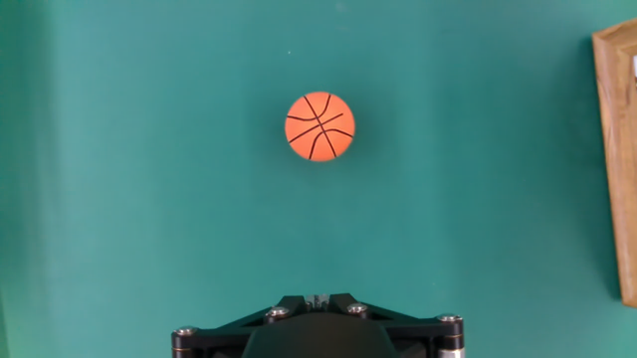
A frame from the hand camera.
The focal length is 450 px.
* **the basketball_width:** 5.8cm
